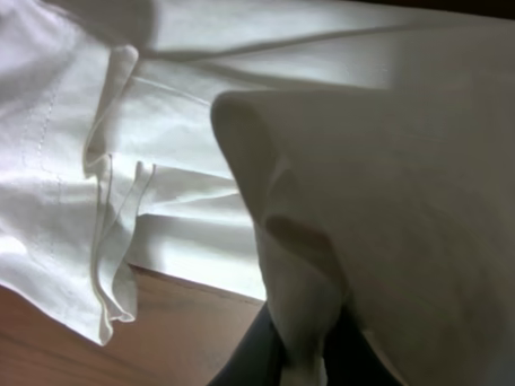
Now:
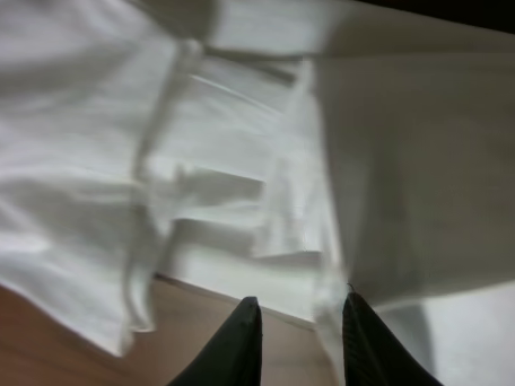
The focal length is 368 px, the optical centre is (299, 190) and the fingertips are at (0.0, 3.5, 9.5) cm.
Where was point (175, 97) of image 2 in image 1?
[119, 98]
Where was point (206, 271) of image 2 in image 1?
[178, 261]
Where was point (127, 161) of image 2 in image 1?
[78, 163]
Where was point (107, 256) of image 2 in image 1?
[75, 252]
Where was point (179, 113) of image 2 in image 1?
[124, 113]
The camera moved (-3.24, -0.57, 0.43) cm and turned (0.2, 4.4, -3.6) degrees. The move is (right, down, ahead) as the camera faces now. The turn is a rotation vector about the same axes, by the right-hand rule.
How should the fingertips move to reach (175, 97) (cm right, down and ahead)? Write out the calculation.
In image 1: (119, 98)
Lens distortion: small
Without the rotation = (119, 98) rotated by (-0.2, -4.4, 3.6) degrees = (89, 83)
Disparity in x = 89 - 175 = -86 px
Pixels from centre = 89 - 299 = -210 px
Depth = (focal length * move right - pixels from centre * move ahead) / disparity = (368 * (-3.24) - (-210) * 0.43) / (-86) = (-1192.32 - (-90.3)) / (-86) = -1102.02 / (-86) = 12.8 cm
Right of the camera = (x - centre x) * depth / focal length = (175 - 299) * 12.8 / 368 = -4.3 cm
Down from the camera = (y - centre y) * depth / focal length = (97 - 190) * 12.8 / 368 = -3.2 cm
From the fingertips = (right, down, depth) - fingertips = (-4.3, -3.2, 12.8) - (0.0, 3.5, 9.5) = (-4.3, -6.7, 3.3) cm
Between the fingers? no
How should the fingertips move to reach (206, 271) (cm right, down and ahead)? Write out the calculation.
In image 1: (178, 261)
Lens distortion: small
Without the rotation = (178, 261) rotated by (-0.2, -4.4, 3.6) degrees = (141, 256)
Disparity in x = 141 - 206 = -65 px
Pixels from centre = 141 - 299 = -158 px
Depth = (focal length * move right - pixels from centre * move ahead) / disparity = (368 * (-3.24) - (-158) * 0.43) / (-65) = (-1192.32 - (-67.94)) / (-65) = -1124.38 / (-65) = 17.3 cm
Right of the camera = (x - centre x) * depth / focal length = (206 - 299) * 17.3 / 368 = -4.4 cm
Down from the camera = (y - centre y) * depth / focal length = (271 - 190) * 17.3 / 368 = 3.8 cm
From the fingertips = (right, down, depth) - fingertips = (-4.4, 3.8, 17.3) - (0.0, 3.5, 9.5) = (-4.4, 0.3, 7.8) cm
Between the fingers? no
